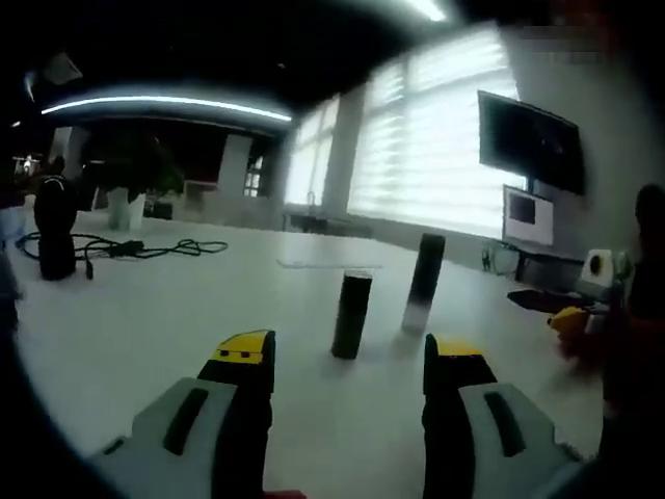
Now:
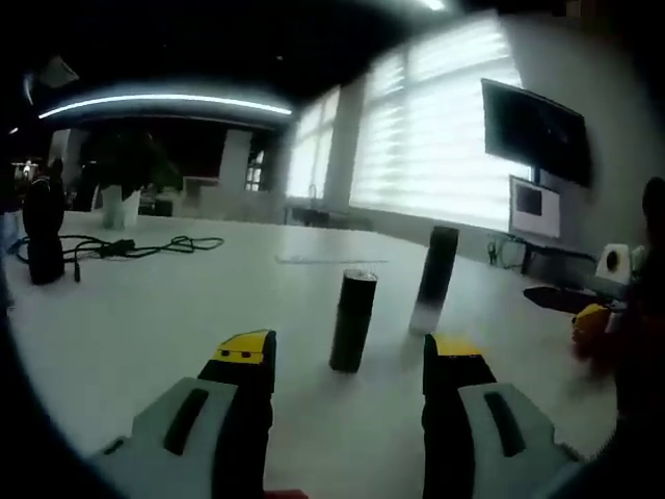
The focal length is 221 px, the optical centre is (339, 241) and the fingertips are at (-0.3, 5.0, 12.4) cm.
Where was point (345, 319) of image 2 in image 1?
[345, 314]
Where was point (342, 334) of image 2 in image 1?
[342, 326]
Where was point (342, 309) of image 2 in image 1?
[343, 305]
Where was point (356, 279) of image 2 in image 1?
[355, 278]
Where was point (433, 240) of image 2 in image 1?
[423, 247]
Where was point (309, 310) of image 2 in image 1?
[307, 313]
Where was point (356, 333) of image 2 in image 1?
[354, 327]
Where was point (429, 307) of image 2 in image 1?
[419, 306]
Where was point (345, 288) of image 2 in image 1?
[345, 286]
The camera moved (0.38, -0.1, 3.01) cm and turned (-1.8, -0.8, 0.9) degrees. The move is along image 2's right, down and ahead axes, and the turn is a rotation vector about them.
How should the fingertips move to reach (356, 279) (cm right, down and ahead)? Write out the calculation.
Same point in image 1: (355, 278)
Lens distortion: small
Corrected for the turn = (355, 278) rotated by (1.8, 0.8, -0.9) degrees = (359, 271)
Parallax in y = 271 - 279 = -8 px, too small to triangulate
Estimated depth ≈ 14.3 cm
Right of the camera = (x - centre x) × depth / focal length = (356 - 339) × 14.3 / 221 = 1.1 cm
Down from the camera = (y - centre y) × depth / focal length = (279 - 241) × 14.3 / 221 = 2.5 cm
From the fingertips = (right, down, depth) - fingertips = (1.1, 2.5, 14.3) - (-0.3, 5.0, 12.4) = (1.4, -2.5, 1.9) cm
Between the fingers? no
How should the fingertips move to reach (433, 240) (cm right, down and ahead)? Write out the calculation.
Same point in image 1: (423, 247)
Lens distortion: small
Corrected for the turn = (423, 247) rotated by (1.8, 0.8, -0.9) degrees = (427, 239)
Parallax in x = 427 - 433 = -6 px, too small to triangulate
Estimated depth ≈ 20.8 cm
Right of the camera ≈ 9.5 cm
Down from the camera ≈ -0.1 cm
From the fingertips = (right, down, depth) - fingertips = (9.5, -0.1, 20.8) - (-0.3, 5.0, 12.4) = (9.8, -5.1, 8.4) cm
Between the fingers? no
